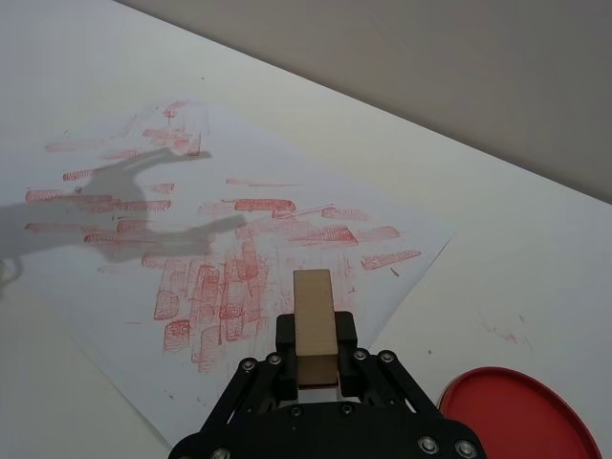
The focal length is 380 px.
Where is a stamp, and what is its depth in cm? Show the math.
Location: (315, 316)
Edge pixels: (313, 270), (317, 388)
Size in the image = √((317 - 313)² + (388 - 270)²) = 118 px
Physical size ≈ 5.0 cm
Depth = focal length × physical size / size in the image = 380 × 5.0 / 118 = 16.1 cm
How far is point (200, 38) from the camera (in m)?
0.502
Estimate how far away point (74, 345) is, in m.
0.184
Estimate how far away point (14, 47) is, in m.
0.436
